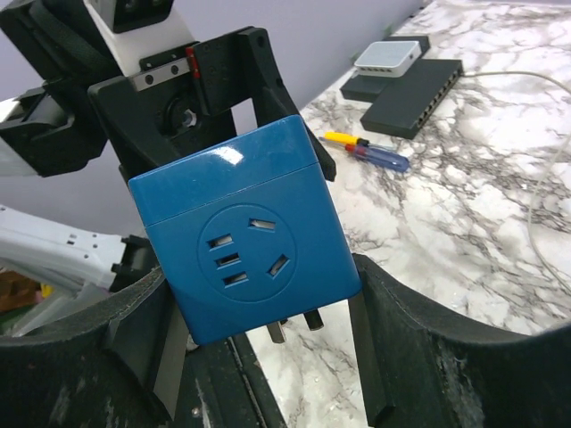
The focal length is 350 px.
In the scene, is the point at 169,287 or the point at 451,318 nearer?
the point at 451,318

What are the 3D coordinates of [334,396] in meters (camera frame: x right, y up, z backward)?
(0.052, -0.203, -0.392)

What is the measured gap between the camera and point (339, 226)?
108 mm

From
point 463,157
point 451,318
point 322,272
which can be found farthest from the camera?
point 463,157

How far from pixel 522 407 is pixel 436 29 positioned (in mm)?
802

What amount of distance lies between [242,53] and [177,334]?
215 millimetres

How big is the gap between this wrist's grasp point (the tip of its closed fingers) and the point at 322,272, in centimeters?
4.5

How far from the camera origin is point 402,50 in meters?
0.62

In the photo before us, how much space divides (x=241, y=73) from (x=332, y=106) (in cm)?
47.9

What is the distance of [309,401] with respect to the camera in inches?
15.86

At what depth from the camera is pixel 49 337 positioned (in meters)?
0.06

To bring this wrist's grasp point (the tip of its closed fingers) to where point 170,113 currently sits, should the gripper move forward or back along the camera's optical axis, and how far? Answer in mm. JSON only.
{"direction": "forward", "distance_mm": 97}

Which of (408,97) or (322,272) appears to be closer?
(322,272)

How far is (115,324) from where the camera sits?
0.251 ft

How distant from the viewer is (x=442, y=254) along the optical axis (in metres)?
0.42

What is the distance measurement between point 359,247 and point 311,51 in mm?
491

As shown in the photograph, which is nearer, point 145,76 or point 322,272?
point 322,272

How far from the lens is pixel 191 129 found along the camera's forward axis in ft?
0.84

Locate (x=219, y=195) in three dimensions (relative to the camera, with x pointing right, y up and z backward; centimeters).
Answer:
(-2.1, 0.6, -10.4)

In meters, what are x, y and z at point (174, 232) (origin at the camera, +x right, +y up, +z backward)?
(-0.034, -0.005, -0.105)

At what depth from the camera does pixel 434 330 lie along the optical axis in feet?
0.22

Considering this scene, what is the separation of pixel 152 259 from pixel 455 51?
626mm

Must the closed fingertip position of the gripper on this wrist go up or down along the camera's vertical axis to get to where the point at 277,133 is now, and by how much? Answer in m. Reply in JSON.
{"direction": "up", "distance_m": 0.044}

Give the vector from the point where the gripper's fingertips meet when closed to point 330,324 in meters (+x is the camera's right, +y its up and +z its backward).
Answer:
(0.060, -0.118, -0.296)

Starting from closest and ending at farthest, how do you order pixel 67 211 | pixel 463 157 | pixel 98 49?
pixel 98 49, pixel 463 157, pixel 67 211

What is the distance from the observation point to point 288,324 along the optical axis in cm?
47.5

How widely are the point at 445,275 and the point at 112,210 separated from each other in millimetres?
678
